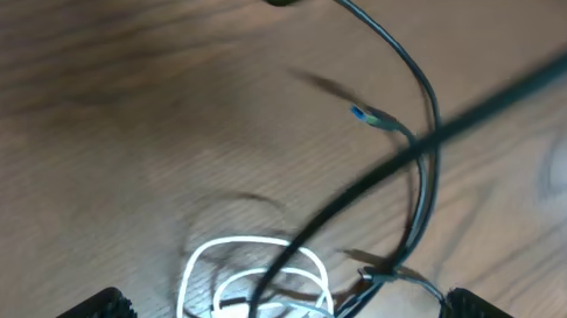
- quick q: the spot at pixel 95,277 under 20 in from the cam?
- yes
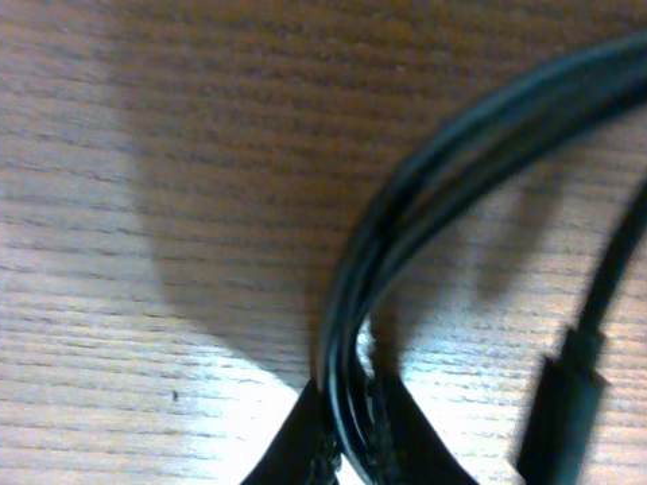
- quick q: the spot at pixel 503,50 under 6 in from the cam?
- yes
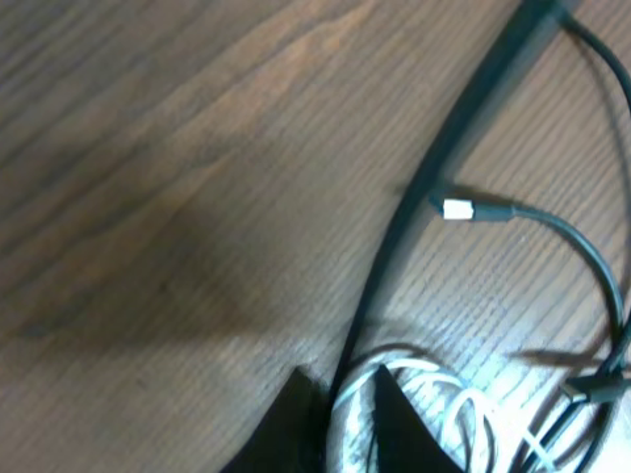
- quick q: the spot at pixel 30,419 under 4 in from the cam?
- no
